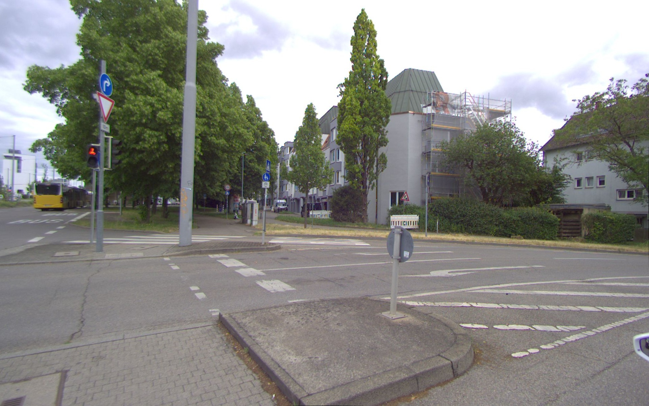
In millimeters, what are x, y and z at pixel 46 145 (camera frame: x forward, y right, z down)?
(37211, -31340, -6406)

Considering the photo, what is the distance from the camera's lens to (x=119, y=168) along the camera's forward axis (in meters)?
16.6

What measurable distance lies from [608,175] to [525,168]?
15.7 meters

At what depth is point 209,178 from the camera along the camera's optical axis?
19946mm

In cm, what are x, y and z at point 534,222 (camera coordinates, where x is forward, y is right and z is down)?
(2299, 1435, 112)

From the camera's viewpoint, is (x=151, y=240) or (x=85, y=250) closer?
(x=85, y=250)

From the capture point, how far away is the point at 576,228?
25858 mm

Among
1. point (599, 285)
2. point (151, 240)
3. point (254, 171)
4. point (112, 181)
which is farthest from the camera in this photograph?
point (254, 171)

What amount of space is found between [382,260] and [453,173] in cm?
2361

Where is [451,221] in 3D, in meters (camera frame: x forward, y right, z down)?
(24.17, 9.05, 1.10)

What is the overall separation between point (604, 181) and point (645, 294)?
3615 cm

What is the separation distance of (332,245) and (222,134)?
34.6ft

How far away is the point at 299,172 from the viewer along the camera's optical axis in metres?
20.8

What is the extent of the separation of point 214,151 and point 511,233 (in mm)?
18019

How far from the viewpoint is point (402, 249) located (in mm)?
4043

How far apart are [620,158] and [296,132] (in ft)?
88.3

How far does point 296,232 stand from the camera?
15075 millimetres

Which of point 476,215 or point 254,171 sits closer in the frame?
point 476,215

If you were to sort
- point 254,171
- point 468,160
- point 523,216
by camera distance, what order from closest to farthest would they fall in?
point 523,216, point 468,160, point 254,171

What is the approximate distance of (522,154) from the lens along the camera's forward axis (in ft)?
75.2

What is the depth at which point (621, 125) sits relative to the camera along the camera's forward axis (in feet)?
95.0

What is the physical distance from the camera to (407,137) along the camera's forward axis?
2974 centimetres
